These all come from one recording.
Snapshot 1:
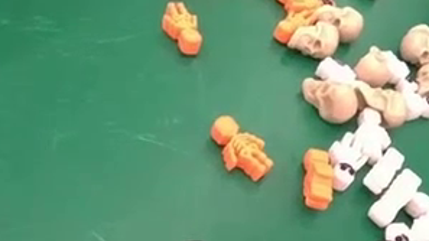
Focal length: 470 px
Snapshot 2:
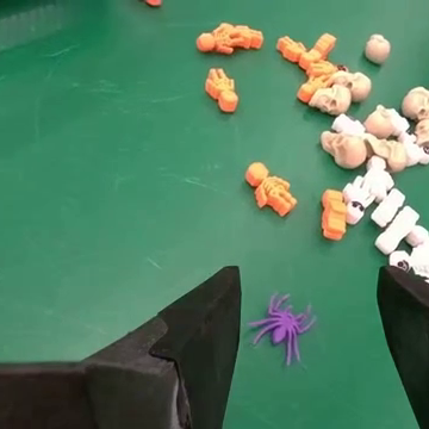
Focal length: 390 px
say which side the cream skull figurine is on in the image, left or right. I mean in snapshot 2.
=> right
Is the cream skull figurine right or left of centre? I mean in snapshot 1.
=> right
